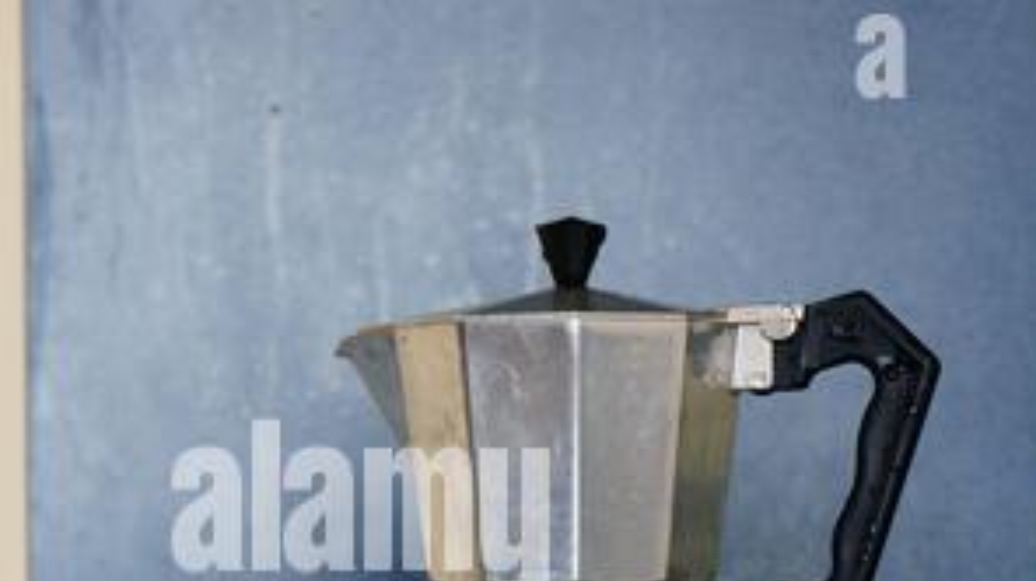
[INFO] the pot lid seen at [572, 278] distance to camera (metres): 1.014
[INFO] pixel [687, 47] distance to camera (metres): 1.196
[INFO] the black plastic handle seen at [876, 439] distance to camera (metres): 0.988
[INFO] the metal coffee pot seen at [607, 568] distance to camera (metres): 0.985
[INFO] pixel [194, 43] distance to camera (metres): 1.196
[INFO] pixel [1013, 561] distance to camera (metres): 1.190
